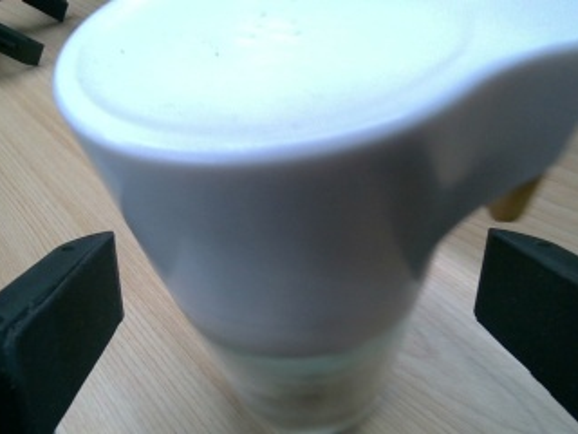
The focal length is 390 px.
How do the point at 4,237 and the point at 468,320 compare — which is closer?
the point at 468,320

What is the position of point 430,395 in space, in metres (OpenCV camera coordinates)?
(0.046, 0.058, 0.131)

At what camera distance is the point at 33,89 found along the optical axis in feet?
1.020

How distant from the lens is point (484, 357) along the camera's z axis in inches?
5.42

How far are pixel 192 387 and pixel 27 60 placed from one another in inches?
13.85

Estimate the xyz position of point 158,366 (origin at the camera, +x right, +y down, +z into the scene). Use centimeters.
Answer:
(-5.0, 5.7, 14.5)

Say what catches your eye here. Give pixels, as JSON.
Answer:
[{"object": "white cap", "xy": [268, 201]}]

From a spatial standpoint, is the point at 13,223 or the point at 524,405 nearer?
the point at 524,405

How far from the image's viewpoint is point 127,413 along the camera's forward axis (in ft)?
0.445

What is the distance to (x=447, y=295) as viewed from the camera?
0.153 m

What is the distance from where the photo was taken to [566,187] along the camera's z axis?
18.2cm

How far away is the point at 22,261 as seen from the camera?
0.194m

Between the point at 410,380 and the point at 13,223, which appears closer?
the point at 410,380

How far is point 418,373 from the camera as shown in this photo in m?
0.135

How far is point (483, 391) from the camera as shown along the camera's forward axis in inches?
5.14

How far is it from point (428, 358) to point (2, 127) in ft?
1.052

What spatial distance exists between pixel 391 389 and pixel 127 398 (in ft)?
0.305
